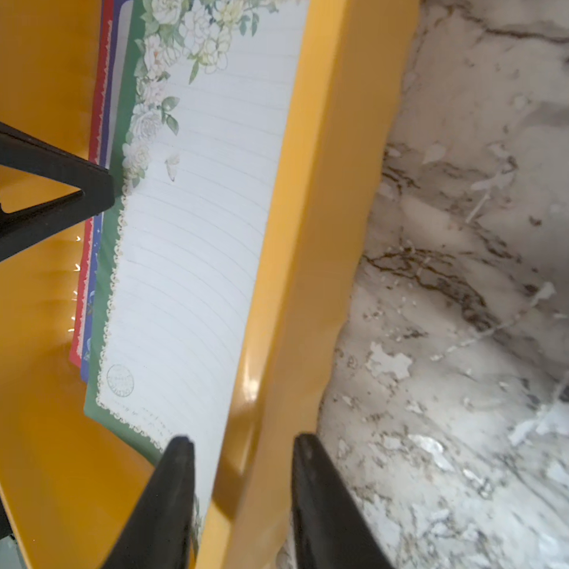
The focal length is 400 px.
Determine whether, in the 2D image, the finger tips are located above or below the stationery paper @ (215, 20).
Below
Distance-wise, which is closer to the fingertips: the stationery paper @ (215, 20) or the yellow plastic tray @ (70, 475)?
The stationery paper
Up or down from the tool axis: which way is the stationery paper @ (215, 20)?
Up
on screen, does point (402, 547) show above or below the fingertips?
Below
